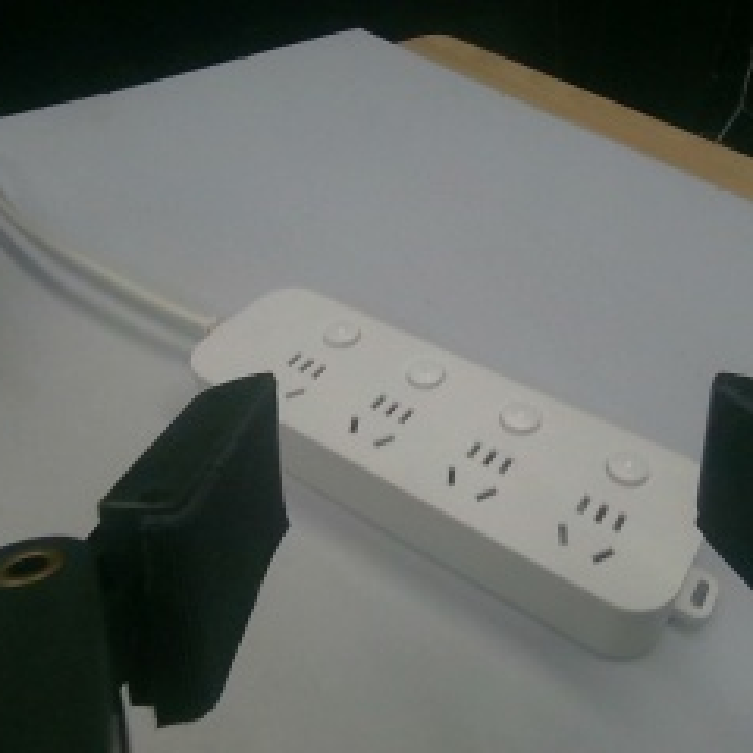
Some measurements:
If you cut the picture in two and binned the half with the power strip, which half, right or left, did you bin? Format: JSON
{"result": "right"}
Nudging the power strip so it sits further from the image's vertical centre line means moving it which way, right or left? Format: JSON
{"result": "right"}
